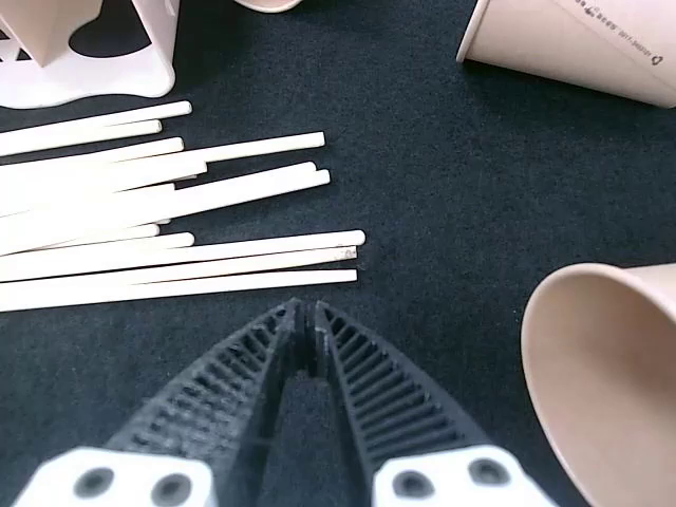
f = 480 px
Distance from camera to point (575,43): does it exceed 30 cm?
no
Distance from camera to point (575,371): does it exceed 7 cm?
yes
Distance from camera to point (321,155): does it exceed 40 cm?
no
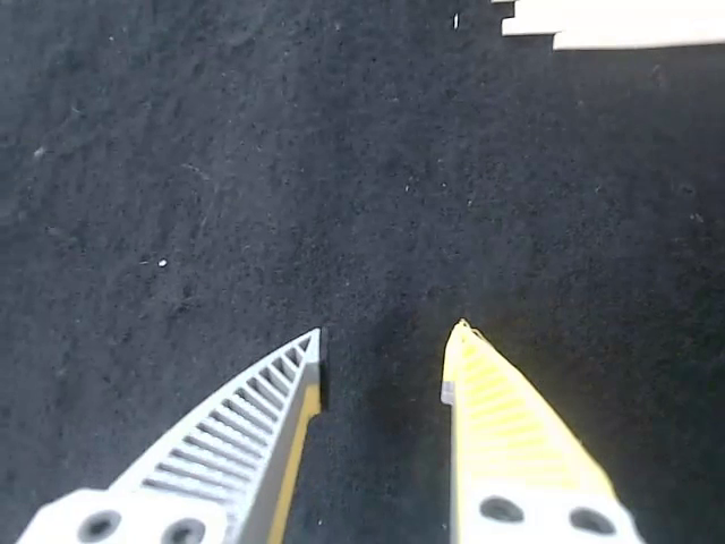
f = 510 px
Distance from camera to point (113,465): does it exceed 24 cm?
no
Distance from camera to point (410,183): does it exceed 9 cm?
yes
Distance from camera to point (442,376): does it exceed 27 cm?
no
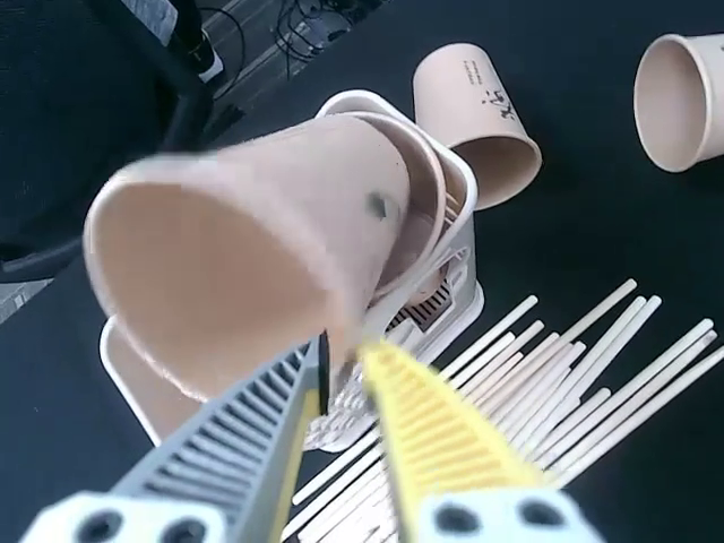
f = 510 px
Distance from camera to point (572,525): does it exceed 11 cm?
no
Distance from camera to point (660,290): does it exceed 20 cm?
yes
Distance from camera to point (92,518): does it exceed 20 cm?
no
